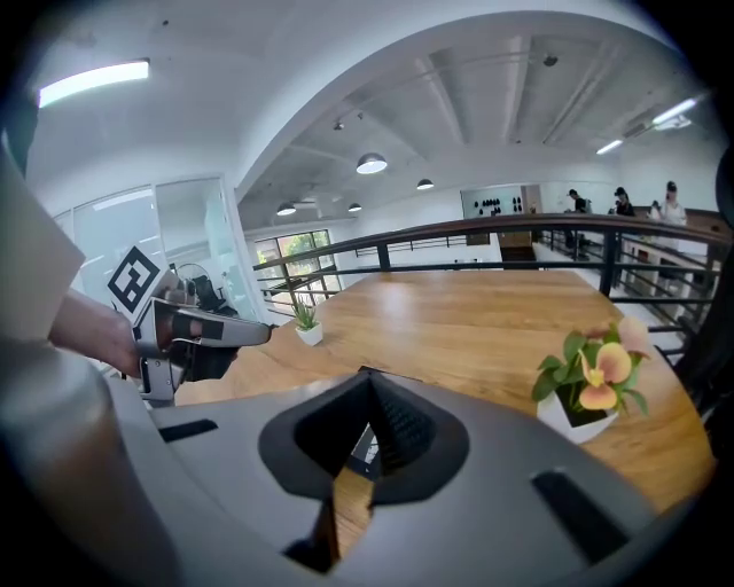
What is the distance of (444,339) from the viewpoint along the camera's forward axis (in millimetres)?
332

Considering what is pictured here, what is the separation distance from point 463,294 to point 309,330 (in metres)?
0.467

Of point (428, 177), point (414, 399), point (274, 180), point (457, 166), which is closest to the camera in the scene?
point (414, 399)

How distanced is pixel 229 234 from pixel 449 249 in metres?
5.591

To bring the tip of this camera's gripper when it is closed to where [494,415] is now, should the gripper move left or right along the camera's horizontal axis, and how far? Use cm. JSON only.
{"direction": "right", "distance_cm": 5.7}

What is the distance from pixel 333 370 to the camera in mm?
312

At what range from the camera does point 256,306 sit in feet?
7.412

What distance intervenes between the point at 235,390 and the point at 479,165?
624.8 cm

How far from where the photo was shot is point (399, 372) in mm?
280

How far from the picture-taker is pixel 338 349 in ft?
1.243

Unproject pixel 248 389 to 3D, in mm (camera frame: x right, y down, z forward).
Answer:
(-247, 205, 282)

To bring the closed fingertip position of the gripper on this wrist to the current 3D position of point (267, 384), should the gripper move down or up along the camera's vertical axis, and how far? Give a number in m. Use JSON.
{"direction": "down", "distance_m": 0.139}

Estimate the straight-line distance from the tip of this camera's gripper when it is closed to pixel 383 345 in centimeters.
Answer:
26.5

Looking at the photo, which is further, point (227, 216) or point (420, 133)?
point (420, 133)

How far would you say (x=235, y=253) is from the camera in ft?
6.627

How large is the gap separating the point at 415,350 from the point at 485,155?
19.369 feet

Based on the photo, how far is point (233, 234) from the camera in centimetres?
192.8

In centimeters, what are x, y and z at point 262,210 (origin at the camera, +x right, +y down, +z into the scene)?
(-294.2, -217.0, 408.1)

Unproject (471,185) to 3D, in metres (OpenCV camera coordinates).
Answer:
(3.170, -3.209, 4.401)

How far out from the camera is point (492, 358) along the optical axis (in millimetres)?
251

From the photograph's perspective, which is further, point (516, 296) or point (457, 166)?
point (457, 166)

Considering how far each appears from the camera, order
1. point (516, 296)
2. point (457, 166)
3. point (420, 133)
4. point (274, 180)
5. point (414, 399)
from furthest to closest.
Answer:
point (457, 166) > point (274, 180) > point (420, 133) > point (516, 296) > point (414, 399)

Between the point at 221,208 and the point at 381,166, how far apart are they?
2509 millimetres

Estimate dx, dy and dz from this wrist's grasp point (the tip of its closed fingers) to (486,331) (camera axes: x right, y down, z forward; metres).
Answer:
(0.256, 0.038, 0.213)

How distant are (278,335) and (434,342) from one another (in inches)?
17.49

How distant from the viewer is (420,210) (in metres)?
5.450

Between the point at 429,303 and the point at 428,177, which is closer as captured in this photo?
the point at 429,303
